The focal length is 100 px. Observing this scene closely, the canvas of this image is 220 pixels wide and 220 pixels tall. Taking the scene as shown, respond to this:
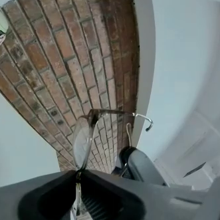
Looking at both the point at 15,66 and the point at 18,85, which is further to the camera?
the point at 18,85

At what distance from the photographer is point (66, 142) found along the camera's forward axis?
63.7 centimetres

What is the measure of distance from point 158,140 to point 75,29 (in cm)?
137.3

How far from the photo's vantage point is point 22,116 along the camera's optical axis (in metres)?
0.360

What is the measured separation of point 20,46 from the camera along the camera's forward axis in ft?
0.779

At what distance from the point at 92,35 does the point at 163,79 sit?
44.6 centimetres

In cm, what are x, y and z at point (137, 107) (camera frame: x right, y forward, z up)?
(21.3, 80.8, 2.2)

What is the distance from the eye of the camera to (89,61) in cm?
43.9

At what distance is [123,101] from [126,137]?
55.5cm

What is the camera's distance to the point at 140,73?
0.602 metres

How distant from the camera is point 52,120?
475 millimetres

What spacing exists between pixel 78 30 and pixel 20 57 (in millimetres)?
248

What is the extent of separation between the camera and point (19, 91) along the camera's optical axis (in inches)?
11.97

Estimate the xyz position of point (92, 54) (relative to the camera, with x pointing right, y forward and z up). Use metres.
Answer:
(-0.070, 0.429, 0.255)

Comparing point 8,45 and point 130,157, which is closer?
point 130,157

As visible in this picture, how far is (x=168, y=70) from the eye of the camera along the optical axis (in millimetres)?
555

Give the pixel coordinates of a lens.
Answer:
[82, 143]

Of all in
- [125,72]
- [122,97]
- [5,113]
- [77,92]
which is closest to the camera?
[5,113]
